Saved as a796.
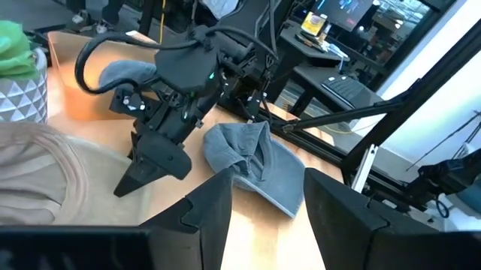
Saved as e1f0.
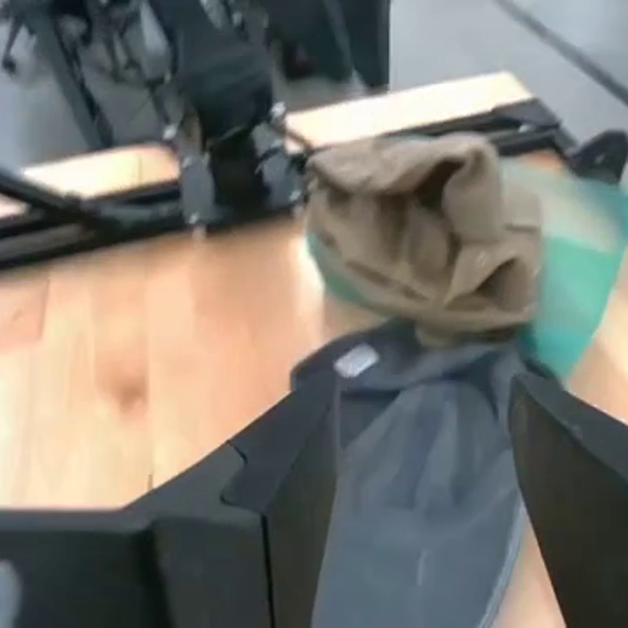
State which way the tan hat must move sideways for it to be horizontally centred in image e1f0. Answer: Left
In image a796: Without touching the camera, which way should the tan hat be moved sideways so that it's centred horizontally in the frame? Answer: Right
